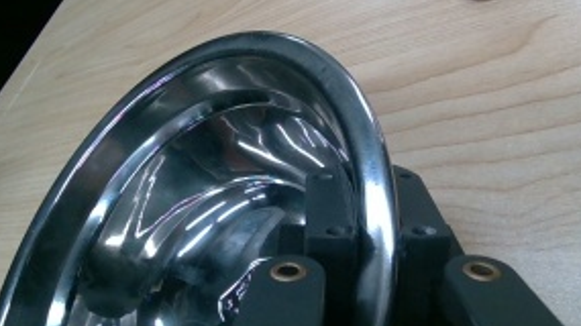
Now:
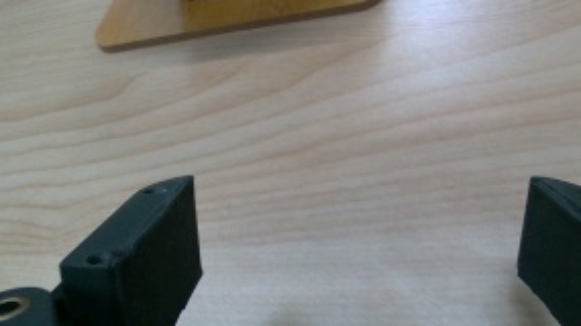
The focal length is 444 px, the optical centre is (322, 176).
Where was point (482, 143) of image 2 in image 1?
out of view
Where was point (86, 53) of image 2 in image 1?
[448, 7]
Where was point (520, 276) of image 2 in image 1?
out of view
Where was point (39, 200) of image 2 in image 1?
[471, 180]
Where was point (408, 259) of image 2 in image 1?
out of view
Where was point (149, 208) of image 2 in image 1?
on the gripper
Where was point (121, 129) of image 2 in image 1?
[553, 88]
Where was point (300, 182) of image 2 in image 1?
out of view
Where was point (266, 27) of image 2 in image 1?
out of view
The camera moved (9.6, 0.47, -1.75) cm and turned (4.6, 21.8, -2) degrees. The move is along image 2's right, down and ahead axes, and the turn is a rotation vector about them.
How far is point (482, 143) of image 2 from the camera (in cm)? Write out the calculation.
Match in image 1: out of view, so can't triangulate
Depth by eye ≈ 13.4 cm
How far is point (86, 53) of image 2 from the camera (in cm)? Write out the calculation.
Match in image 1: (448, 7)
Lens distortion: small
Corrected for the turn = (448, 7) rotated by (-4.6, -21.8, 2) degrees = (279, 53)
Disparity in x = 279 − 86 = 193 px
Pixels from centre = 279 − 322 = -43 px
Depth = (focal length × move right − pixels from centre × move ahead) / disparity = (444 × 9.6 − (-43) × (-1.75)) / 193 = (4262.4 − 75.25) / 193 = 4187.15 / 193 = 21.7 cm
